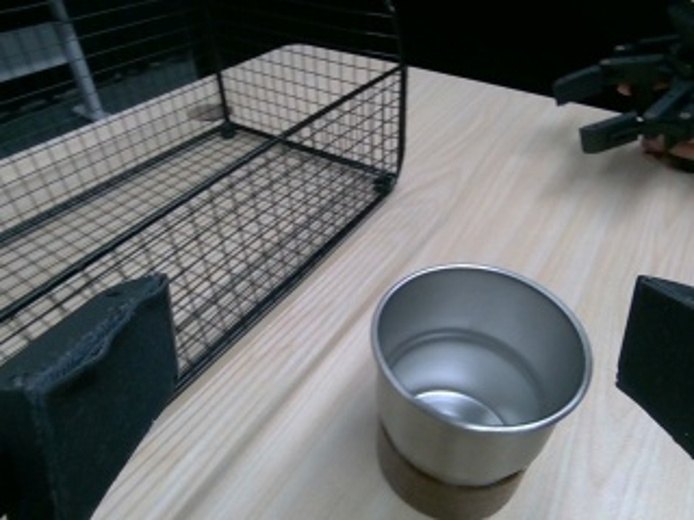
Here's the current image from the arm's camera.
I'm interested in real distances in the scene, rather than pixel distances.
dist pixel (352,401) to pixel (311,79)? Tell me briefly. Answer: Straight line: 47.1 cm.
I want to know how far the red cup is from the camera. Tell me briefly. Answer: This photo doesn't show any red cup.
Can you estimate how far pixel (491,323) is from the cup @ (480,382)? Tell me briefly. Answer: It's about 3.8 cm.
